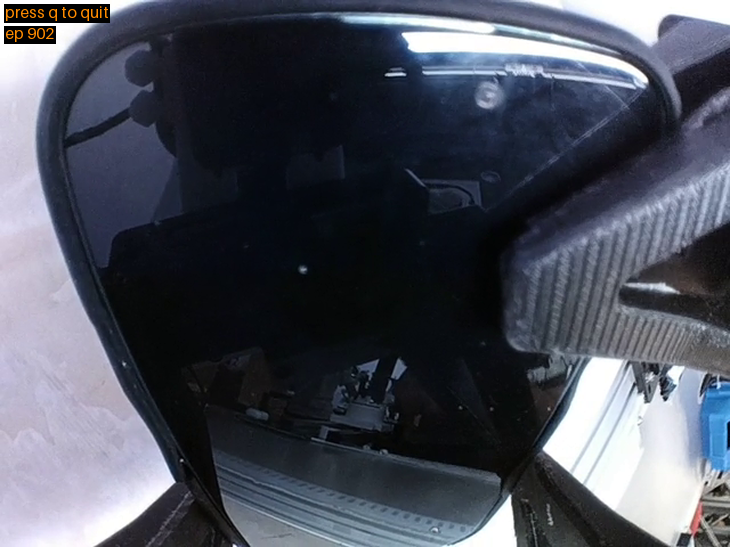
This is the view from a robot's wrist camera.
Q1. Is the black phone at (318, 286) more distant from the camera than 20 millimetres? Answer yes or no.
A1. Yes.

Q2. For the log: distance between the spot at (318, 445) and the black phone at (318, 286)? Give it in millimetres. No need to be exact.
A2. About 39 millimetres.

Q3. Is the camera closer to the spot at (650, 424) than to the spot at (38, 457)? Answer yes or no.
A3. No.

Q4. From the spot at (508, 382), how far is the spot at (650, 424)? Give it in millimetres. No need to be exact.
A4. About 436 millimetres.

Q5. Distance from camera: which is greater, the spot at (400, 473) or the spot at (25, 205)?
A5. The spot at (25, 205).

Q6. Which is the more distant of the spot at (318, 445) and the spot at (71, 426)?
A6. The spot at (71, 426).

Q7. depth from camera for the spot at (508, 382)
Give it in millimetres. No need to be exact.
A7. About 69 millimetres.

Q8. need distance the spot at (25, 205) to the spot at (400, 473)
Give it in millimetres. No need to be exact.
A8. About 154 millimetres.

